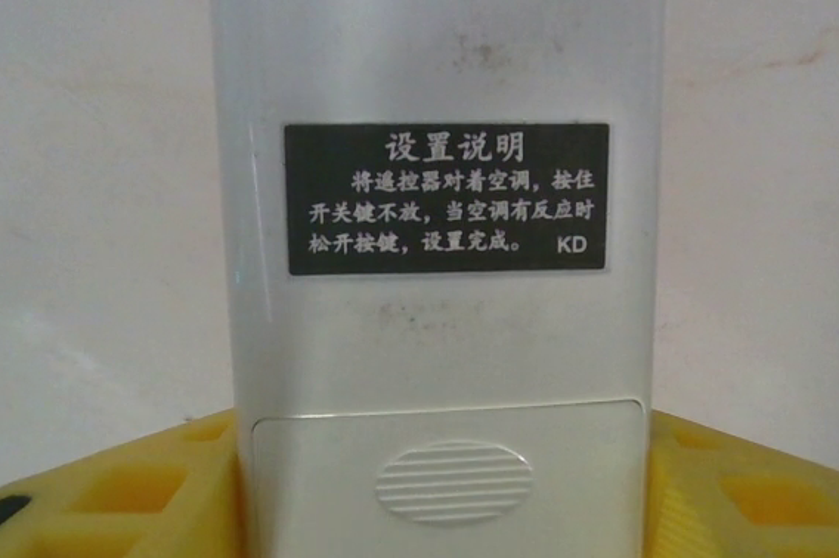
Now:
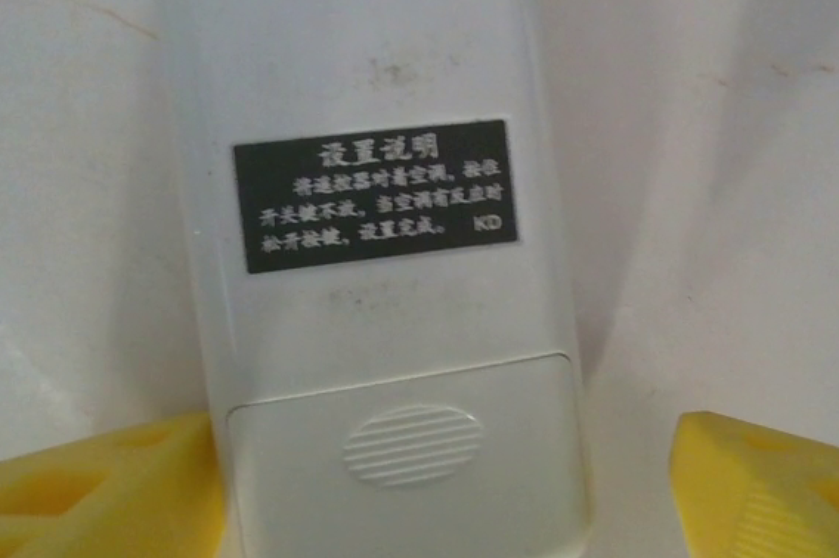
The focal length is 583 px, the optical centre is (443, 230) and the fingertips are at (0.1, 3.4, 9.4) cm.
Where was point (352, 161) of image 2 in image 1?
[422, 157]
